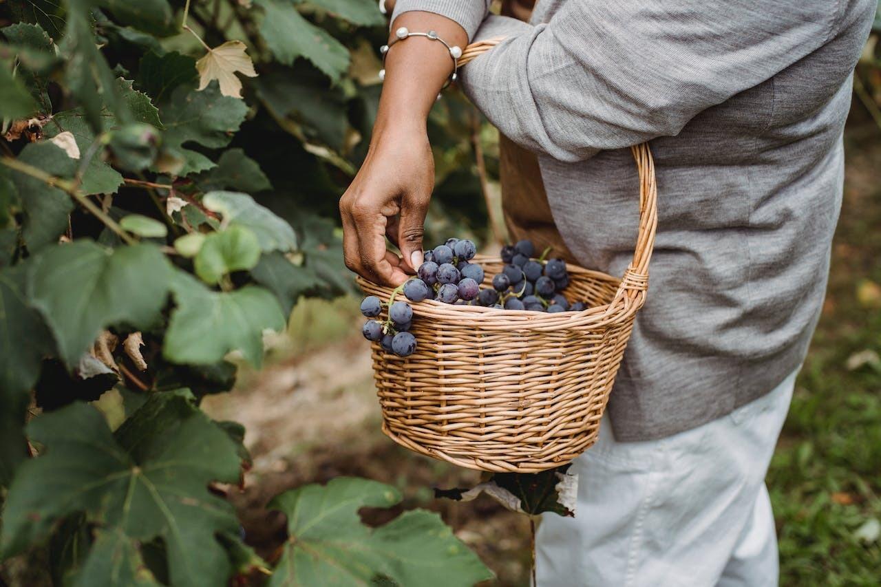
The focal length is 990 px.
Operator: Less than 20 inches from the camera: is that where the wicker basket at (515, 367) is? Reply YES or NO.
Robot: NO
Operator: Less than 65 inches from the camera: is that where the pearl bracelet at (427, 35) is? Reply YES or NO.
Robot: YES
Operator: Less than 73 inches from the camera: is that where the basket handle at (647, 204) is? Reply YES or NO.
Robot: YES
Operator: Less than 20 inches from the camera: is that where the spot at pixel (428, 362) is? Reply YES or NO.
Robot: NO
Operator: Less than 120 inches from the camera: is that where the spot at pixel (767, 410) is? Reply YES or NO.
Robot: YES
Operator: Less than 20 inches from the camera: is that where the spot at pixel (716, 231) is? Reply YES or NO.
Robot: NO
